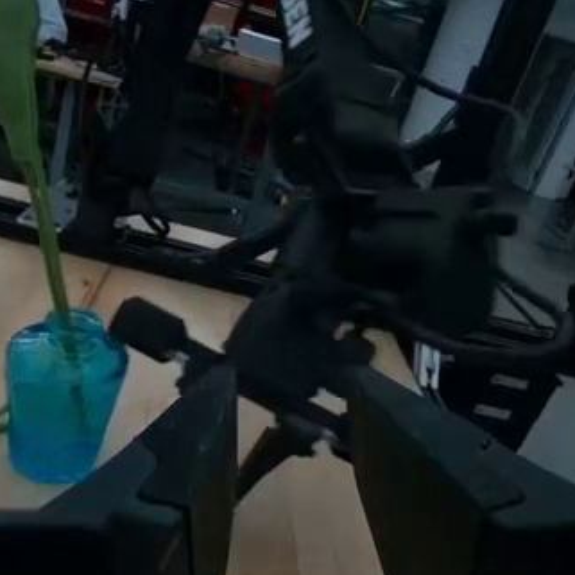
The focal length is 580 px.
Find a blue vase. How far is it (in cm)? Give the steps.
Position in the image: (63, 382)
Endpoints: (8, 396), (117, 396)
Size in pixels = 117 - 8 = 109 px
Physical size ≈ 5.9 cm
Distance from the camera = focal length × physical size / size in pixels = 580 × 5.9 / 109 = 31.4 cm
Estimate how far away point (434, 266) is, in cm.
28.3
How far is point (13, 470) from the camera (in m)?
0.349
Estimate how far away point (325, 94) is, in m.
0.337
